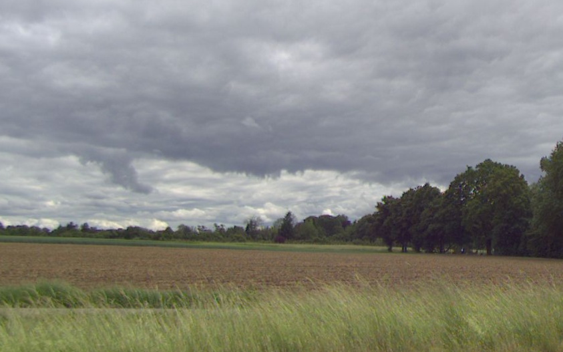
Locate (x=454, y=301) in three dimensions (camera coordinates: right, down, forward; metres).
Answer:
(2.30, 1.59, 8.41)

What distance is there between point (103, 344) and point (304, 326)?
2.18 metres

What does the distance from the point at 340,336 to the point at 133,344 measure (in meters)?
2.29

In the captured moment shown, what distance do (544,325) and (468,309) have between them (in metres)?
1.09

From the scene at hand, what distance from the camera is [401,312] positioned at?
8.34 meters

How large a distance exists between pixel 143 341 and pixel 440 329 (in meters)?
3.67

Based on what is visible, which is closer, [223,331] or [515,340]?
[223,331]

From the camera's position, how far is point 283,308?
7.65 meters

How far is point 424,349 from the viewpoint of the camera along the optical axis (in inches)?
304

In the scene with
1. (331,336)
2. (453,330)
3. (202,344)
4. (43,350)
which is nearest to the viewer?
(43,350)

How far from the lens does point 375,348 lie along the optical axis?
759 centimetres

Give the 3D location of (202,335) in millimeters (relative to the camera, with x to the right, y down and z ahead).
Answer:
(-825, 1632, 7100)

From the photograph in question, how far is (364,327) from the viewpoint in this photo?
789cm

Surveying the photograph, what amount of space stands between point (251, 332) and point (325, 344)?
0.86 m

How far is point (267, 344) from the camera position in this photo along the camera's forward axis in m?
7.29

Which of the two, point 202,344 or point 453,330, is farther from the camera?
point 453,330

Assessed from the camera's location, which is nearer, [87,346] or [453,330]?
[87,346]

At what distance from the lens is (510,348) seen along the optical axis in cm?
791

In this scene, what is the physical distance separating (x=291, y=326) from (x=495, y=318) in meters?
3.02

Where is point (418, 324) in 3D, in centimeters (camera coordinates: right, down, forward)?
(180, 186, 837)

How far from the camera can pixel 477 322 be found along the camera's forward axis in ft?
28.0

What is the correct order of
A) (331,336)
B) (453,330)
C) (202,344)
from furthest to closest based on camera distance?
(453,330)
(331,336)
(202,344)

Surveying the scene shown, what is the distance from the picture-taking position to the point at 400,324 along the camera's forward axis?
8.24 meters
